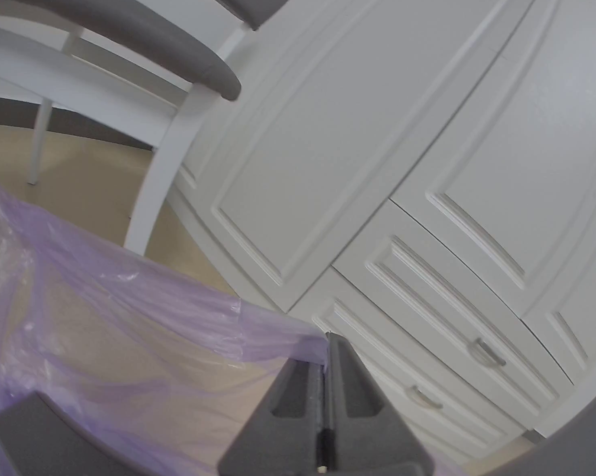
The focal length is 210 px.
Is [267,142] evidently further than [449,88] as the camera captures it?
Yes

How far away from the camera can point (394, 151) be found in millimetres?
368

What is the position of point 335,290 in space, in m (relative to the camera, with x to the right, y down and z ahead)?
(0.081, 0.117, 0.448)

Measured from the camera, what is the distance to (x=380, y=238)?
0.395 m

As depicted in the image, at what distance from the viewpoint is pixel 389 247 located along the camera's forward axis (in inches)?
15.30

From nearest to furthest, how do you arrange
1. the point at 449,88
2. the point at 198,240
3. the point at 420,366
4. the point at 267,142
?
the point at 449,88, the point at 420,366, the point at 267,142, the point at 198,240

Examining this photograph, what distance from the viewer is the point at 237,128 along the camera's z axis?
0.526m

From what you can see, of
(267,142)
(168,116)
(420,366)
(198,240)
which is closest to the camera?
(168,116)

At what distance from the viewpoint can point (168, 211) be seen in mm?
665

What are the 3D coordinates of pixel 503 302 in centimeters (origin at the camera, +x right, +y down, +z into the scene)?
(41.0, 13.8, 29.5)

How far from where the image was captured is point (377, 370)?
1.389 ft

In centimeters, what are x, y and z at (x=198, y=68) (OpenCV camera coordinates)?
(-7.9, -12.5, 12.3)

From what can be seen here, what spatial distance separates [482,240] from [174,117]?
50.4 cm

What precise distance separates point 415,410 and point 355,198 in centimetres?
54.7

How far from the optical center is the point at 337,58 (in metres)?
0.393

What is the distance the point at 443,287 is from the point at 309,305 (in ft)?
0.968

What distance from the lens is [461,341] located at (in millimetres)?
334

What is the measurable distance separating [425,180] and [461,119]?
15.3 cm

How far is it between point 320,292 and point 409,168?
1.063ft

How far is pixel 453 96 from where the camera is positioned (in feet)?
0.983

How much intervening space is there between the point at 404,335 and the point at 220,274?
0.511 metres

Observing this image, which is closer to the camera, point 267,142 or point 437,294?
point 437,294

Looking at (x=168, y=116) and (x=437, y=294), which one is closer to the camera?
(x=168, y=116)
